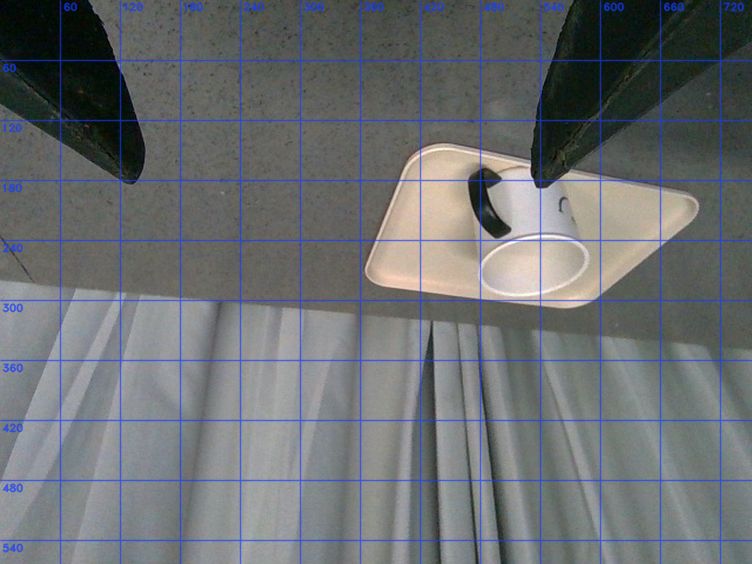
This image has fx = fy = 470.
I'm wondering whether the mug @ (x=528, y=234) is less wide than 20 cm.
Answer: yes
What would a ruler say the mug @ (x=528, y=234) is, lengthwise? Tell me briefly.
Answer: 12.2 cm.
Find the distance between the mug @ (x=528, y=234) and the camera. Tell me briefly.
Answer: The camera is 38.1 cm from the mug @ (x=528, y=234).
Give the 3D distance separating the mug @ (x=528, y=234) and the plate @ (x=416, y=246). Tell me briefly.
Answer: It's about 17.0 cm.
